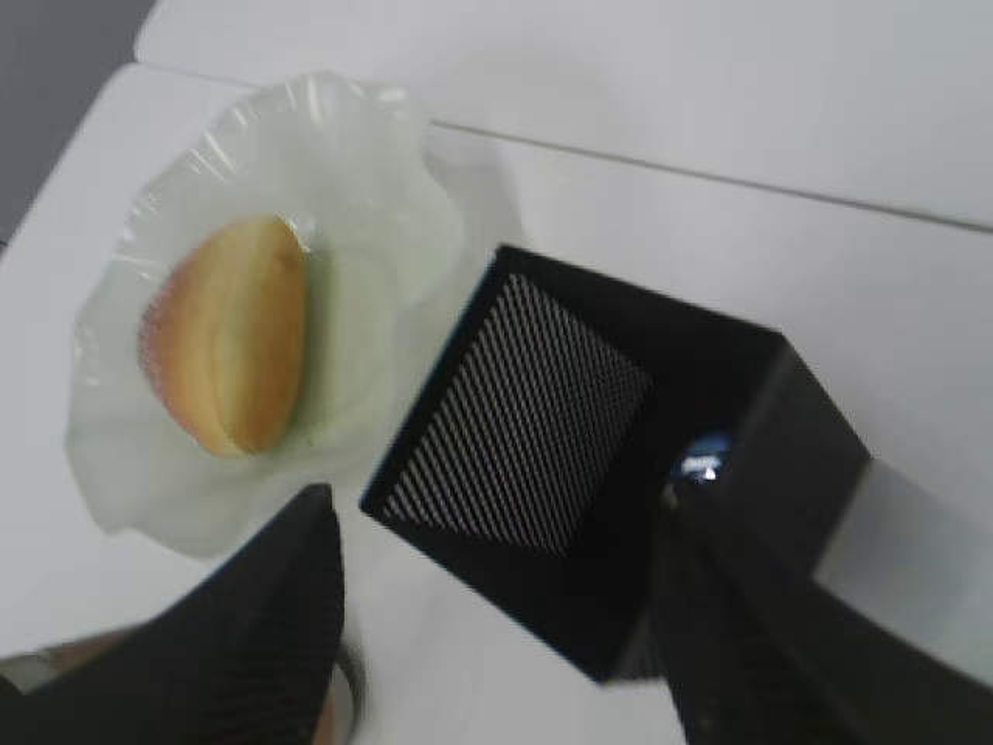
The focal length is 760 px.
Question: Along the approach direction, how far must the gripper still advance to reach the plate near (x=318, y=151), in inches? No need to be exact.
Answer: 11 inches.

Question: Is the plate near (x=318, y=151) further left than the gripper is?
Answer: Yes.

